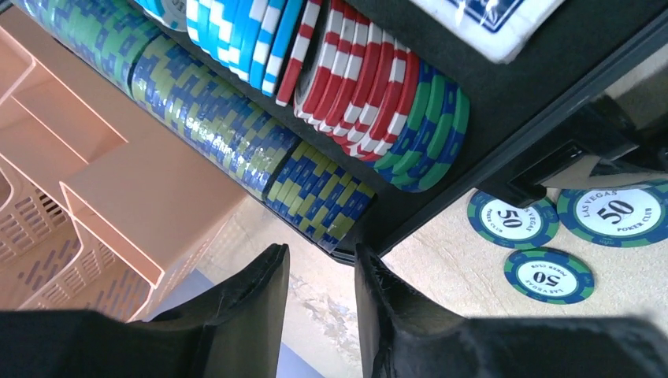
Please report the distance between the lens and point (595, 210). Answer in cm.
13.7 cm
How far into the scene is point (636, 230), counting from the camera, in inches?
5.2 in
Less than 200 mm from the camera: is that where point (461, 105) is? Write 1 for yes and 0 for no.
1
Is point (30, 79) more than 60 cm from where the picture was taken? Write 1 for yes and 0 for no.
0
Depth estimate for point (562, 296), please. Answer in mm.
173 mm
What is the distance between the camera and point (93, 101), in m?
0.228 m
